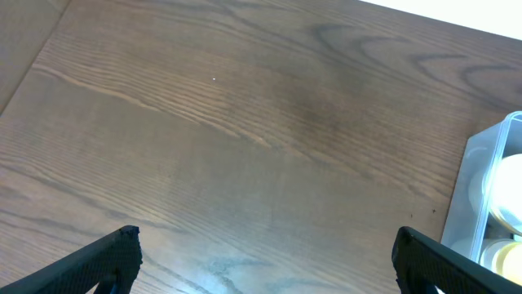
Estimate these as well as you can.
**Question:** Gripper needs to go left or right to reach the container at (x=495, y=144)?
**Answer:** right

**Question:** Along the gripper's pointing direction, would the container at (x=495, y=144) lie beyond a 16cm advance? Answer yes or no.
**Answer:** yes

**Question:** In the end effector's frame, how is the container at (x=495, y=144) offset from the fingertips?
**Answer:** 32.7cm right / 8.6cm down / 26.3cm forward

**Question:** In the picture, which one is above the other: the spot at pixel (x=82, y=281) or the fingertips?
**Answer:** the fingertips

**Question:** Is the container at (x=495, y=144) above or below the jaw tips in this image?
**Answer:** above

